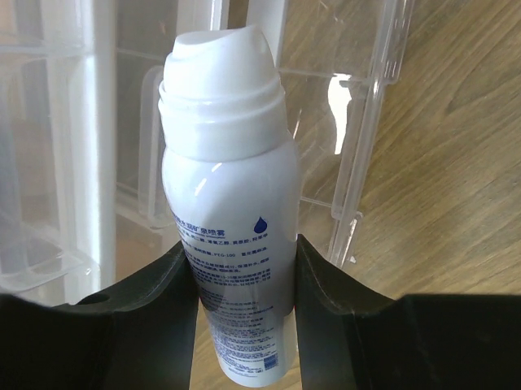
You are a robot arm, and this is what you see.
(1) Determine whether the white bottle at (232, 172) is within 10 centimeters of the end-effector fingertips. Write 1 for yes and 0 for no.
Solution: 1
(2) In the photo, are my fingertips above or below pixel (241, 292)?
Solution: above
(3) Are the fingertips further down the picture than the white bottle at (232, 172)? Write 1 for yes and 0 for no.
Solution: 1
